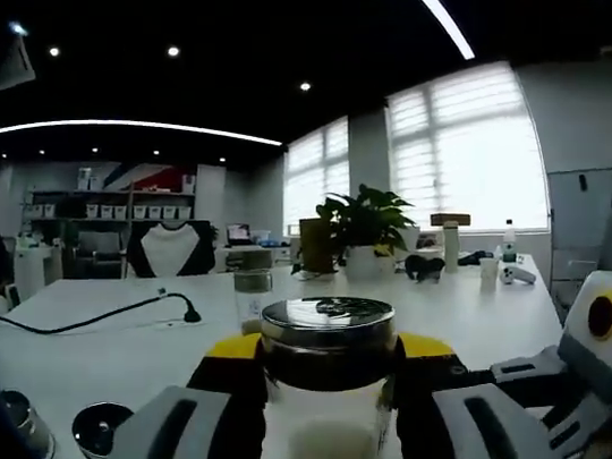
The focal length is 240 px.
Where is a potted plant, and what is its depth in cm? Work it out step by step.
Location: (367, 221)
Edges: (332, 243), (403, 216)
Apparent size = sqrt((403 - 332)**2 + (243 - 216)**2) = 76 px
Real size ~ 29.0 cm
Depth = focal length * real size / apparent size = 240 * 29.0 / 76 = 91.6 cm
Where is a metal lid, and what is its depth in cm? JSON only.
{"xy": [309, 323], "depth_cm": 7.9}
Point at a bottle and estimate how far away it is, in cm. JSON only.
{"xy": [509, 238], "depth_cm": 81.4}
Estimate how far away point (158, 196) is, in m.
3.888
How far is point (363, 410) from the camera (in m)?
0.071
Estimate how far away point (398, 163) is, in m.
2.610
